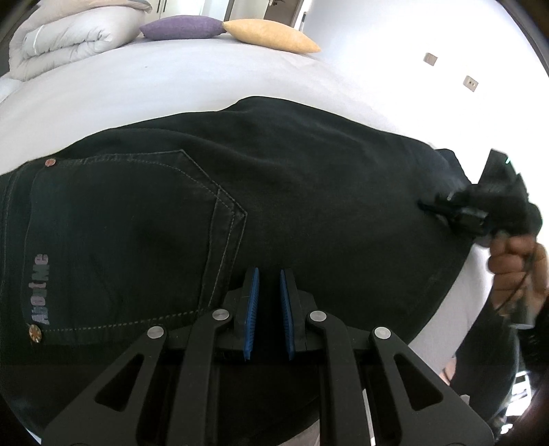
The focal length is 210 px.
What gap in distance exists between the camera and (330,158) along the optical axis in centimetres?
17.0

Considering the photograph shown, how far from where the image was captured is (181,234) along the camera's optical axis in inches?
4.42

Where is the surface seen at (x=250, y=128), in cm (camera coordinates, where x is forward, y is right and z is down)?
(16.5, -1.6, -8.1)

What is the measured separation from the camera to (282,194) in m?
0.138

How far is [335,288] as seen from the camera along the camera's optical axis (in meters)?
0.123

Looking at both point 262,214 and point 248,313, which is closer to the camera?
point 248,313

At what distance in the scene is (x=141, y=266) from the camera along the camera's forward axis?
10.3 cm

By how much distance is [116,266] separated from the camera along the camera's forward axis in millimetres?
98

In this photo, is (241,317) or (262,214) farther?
(262,214)

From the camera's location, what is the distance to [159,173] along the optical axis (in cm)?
12.3

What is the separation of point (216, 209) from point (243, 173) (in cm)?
3.2

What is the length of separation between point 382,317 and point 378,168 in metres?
0.137

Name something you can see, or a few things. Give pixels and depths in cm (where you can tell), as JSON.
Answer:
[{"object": "black denim pants", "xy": [292, 191], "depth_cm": 14.1}, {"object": "copper rivet", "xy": [35, 333]}, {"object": "yellow cushion", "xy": [270, 34]}, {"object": "folded pale duvet", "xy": [69, 37]}, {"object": "purple cushion", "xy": [181, 27]}]

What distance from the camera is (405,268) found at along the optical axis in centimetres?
14.0

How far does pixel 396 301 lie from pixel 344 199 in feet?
0.280

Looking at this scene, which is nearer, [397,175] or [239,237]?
[239,237]

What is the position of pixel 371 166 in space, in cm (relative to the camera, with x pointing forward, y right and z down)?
(18.2, 9.7, -5.7)

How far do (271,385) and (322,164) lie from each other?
159 mm
